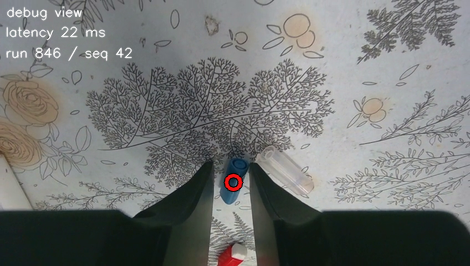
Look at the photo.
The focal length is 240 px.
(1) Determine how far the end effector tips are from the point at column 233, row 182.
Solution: About 1.1 cm
